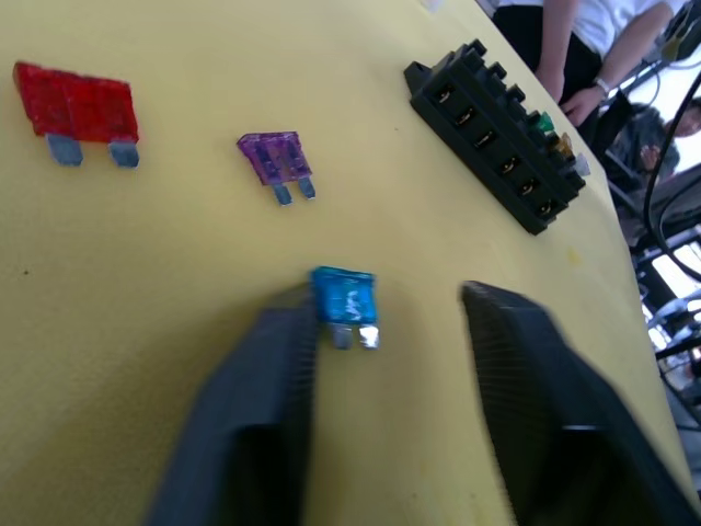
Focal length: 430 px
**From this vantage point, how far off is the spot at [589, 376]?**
6.5 cm

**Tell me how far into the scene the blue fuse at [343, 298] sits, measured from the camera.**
10.3 cm

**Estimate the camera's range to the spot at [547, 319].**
7.5 cm

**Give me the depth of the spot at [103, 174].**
8.3 cm

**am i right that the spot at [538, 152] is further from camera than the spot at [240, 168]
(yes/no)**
Yes

